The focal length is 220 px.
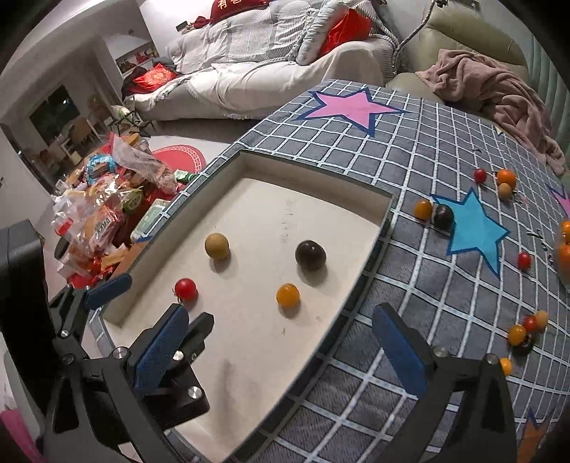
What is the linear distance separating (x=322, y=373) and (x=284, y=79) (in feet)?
3.770

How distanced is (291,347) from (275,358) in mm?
17

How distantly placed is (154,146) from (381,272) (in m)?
2.354

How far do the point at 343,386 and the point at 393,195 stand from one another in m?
0.178

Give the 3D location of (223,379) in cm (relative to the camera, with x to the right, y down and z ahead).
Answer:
(-4.9, 11.9, 16.2)

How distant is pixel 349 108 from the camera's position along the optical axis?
36.4 cm

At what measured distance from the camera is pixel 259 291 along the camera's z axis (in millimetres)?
201

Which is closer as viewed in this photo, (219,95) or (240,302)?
(240,302)

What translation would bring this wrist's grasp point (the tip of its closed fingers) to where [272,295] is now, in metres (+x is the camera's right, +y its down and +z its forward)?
(-0.008, 0.010, 0.068)

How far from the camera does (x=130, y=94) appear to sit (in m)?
1.632

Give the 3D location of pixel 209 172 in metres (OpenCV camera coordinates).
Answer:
(-0.108, -0.110, 0.312)

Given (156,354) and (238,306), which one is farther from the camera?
(238,306)

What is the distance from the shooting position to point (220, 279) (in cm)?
21.5

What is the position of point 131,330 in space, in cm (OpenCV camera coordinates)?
(-17.5, 10.3, 20.2)

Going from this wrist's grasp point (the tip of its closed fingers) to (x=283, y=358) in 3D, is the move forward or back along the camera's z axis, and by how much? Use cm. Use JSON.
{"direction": "forward", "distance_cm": 3.6}

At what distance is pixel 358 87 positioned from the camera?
0.422 m

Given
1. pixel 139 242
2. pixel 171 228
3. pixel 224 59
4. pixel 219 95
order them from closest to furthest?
pixel 171 228 → pixel 139 242 → pixel 219 95 → pixel 224 59

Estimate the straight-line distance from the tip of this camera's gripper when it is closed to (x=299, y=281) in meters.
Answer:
0.072

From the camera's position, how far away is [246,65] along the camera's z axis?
3.483 feet

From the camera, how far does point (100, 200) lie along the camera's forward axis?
490 mm

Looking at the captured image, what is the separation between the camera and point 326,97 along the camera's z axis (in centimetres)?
40.6

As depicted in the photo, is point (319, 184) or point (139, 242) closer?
point (319, 184)

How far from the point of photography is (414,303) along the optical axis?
16.6cm

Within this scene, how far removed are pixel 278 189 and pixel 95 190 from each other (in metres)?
0.643

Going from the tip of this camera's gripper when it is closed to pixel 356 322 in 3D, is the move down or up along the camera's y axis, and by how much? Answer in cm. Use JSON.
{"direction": "down", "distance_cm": 3.0}

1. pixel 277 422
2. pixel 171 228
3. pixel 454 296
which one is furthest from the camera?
pixel 171 228

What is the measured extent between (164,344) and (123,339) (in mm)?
191
